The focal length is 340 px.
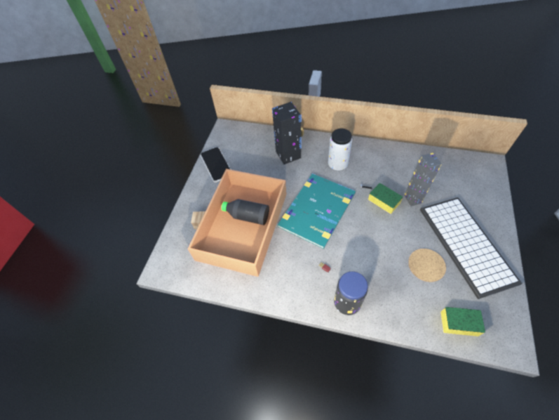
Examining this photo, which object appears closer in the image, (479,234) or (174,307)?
(479,234)

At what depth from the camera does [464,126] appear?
1141 mm

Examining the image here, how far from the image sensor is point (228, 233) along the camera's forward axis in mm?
1057

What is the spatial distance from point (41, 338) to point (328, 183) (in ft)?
5.798

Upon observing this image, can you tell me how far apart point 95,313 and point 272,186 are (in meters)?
1.411

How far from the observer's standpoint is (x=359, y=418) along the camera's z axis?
154.1cm

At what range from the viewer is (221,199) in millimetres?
1107

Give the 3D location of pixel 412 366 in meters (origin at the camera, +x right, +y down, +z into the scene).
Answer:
(0.640, 0.757, 1.647)

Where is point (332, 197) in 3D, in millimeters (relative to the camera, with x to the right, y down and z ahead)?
(172, -42, 1103)

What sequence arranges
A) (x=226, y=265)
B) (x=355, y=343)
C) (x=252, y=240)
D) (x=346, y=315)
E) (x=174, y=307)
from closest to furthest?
(x=346, y=315), (x=226, y=265), (x=252, y=240), (x=355, y=343), (x=174, y=307)

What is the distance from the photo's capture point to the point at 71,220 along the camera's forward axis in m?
2.240

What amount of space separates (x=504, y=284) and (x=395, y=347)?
931mm

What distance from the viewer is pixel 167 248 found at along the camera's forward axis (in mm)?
1041

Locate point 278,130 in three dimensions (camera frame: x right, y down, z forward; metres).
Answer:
(-0.002, -0.256, 1.098)

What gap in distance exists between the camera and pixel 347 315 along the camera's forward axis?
2.931 feet

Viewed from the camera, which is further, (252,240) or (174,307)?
(174,307)

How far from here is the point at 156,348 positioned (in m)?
1.759

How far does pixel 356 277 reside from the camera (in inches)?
32.34

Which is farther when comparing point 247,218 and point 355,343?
point 355,343

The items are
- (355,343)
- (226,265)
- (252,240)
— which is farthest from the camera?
(355,343)

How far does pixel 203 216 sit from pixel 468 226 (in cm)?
78.5

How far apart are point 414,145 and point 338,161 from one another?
1.007 feet

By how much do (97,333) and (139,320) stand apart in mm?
223
